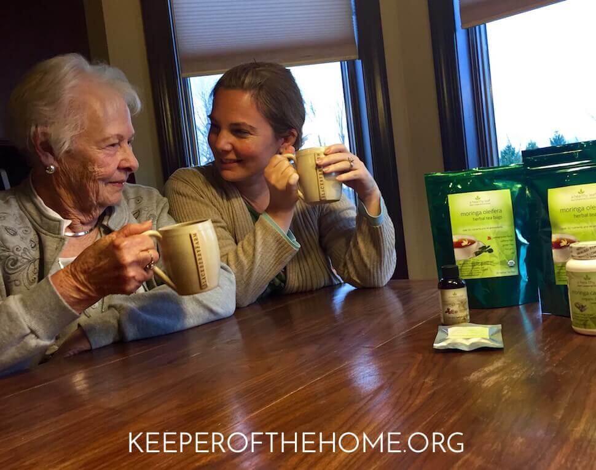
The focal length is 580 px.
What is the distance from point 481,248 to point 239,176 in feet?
2.72

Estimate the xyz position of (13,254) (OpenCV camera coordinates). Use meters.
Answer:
(-0.61, 0.04, 1.25)

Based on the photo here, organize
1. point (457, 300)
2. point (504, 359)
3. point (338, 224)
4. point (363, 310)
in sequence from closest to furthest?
point (504, 359)
point (457, 300)
point (363, 310)
point (338, 224)

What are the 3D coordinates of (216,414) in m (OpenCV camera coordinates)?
(-0.09, 0.20, 0.66)

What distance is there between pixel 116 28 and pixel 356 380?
226cm

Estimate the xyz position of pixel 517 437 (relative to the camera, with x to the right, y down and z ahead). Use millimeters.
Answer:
(188, 175, 502)

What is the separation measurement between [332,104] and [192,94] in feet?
2.07

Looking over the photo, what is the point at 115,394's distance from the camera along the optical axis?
0.79 meters

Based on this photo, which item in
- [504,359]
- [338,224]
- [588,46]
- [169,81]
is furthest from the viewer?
[169,81]

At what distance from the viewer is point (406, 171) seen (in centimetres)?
240

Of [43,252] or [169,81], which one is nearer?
[43,252]

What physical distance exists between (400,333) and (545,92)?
1.64 m

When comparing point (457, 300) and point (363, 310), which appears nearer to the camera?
point (457, 300)

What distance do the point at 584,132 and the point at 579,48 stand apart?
1.00 ft

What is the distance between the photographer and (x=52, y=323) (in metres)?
1.02

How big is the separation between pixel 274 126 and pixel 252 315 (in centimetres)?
62

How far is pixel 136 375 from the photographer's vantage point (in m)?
0.87

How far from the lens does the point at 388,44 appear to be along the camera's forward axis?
2379 mm

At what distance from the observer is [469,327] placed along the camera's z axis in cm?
83

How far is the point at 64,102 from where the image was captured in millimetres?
1364

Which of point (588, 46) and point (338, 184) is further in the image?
point (588, 46)

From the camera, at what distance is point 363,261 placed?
1509 millimetres

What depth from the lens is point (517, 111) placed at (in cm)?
229
